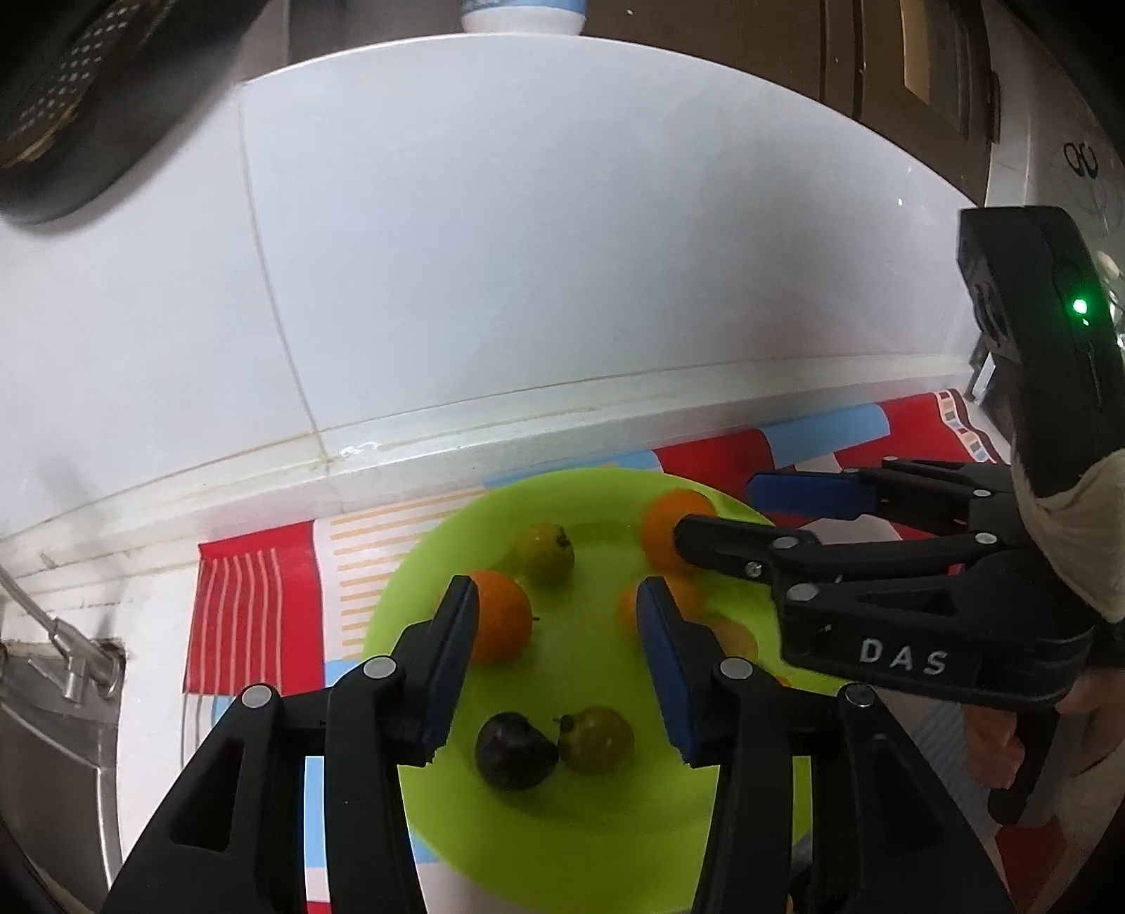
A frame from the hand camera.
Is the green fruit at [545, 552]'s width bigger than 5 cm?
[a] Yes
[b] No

b

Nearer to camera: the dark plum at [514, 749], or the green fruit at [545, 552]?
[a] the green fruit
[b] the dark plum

b

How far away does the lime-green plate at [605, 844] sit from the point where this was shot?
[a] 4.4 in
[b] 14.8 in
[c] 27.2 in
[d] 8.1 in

a

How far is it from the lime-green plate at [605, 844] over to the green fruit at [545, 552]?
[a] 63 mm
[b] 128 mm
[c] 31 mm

b

